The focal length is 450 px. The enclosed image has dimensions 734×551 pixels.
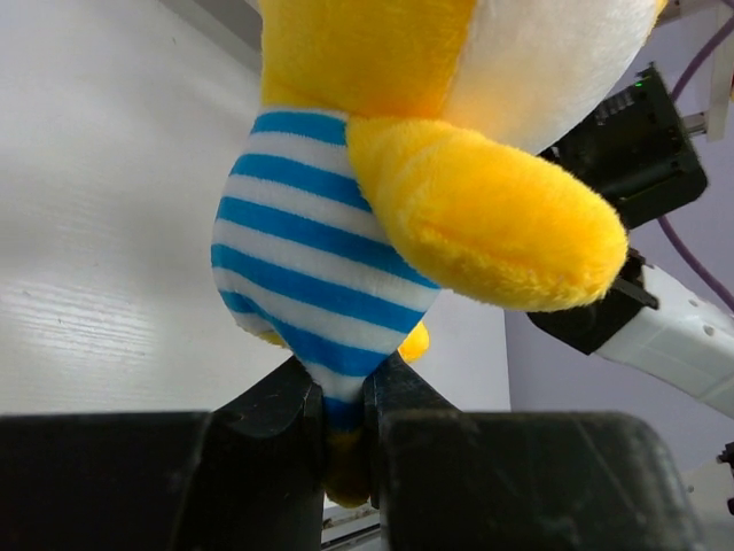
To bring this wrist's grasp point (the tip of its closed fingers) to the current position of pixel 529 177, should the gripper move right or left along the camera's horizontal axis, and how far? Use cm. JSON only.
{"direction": "right", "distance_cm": 3.0}

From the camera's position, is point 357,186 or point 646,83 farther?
point 646,83

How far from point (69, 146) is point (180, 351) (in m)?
0.137

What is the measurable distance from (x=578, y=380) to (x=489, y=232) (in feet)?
2.804

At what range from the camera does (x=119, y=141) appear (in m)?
0.276

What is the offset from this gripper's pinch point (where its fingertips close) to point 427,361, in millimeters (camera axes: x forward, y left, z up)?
(419, -78, -84)

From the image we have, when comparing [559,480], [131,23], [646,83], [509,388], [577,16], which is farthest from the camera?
[509,388]

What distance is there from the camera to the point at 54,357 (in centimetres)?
23.0

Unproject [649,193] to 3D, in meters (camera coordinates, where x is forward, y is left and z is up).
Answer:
(0.252, -0.158, 0.050)

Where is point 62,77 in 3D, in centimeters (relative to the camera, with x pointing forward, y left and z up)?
(25.3, 17.5, 11.7)

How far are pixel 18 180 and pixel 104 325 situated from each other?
3.39 inches

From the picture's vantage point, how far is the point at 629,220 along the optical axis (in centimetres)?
26.4

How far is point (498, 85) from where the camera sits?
8.0cm

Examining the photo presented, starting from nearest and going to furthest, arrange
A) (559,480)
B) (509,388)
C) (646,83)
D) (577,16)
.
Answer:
(559,480), (577,16), (646,83), (509,388)

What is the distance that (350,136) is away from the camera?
0.280 ft

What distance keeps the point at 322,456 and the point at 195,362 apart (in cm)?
23.8

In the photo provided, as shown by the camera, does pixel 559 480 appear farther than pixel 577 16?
No

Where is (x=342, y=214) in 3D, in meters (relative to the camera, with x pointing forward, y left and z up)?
(0.086, 0.005, 0.013)

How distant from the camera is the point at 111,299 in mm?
259

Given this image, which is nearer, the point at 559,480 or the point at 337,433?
the point at 559,480

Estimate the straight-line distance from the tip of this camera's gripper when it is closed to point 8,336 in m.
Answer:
0.183

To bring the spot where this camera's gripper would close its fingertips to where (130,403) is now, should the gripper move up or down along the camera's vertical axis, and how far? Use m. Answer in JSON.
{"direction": "down", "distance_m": 0.054}

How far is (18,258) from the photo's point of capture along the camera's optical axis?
224 millimetres

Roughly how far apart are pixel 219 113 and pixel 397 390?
0.323m

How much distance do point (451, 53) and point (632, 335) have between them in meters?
0.279

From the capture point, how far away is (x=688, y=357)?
29.3cm

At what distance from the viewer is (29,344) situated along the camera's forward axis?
0.222m
